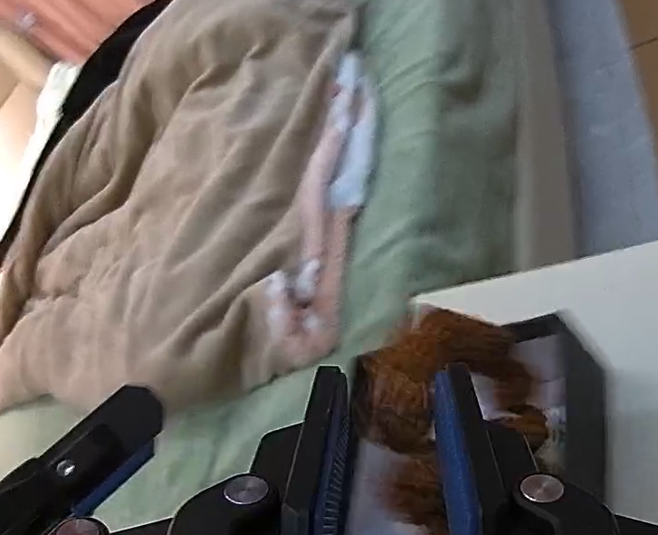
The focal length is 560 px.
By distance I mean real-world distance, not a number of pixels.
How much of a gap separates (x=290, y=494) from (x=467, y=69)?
21.41 inches

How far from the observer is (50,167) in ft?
2.569

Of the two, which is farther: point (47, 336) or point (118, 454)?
point (47, 336)

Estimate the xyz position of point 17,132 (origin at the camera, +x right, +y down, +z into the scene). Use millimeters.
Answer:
(-1311, -538, 2019)

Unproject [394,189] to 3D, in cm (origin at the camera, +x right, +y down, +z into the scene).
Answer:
(5.1, -6.1, 43.4)

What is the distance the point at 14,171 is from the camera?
1.972m

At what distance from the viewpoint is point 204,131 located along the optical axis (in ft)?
1.802

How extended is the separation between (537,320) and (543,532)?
13.3 cm

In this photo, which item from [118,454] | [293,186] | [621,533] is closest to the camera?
[621,533]

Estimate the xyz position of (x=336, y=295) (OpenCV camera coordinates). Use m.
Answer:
(0.005, 0.020, 0.392)

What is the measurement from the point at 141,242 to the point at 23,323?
1.028 feet

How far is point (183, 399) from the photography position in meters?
0.402

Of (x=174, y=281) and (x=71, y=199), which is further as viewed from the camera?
(x=71, y=199)

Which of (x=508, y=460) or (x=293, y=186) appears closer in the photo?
(x=508, y=460)

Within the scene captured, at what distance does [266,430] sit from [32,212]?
653 mm

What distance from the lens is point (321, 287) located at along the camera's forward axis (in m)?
0.400

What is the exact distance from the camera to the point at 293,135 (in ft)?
1.641

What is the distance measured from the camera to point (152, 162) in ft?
1.958

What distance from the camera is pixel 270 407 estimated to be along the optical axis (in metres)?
0.381

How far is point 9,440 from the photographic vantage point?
32.82 inches

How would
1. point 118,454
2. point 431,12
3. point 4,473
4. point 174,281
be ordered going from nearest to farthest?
1. point 118,454
2. point 174,281
3. point 431,12
4. point 4,473

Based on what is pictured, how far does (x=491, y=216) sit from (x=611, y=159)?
47.8 centimetres

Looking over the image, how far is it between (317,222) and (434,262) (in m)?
0.096
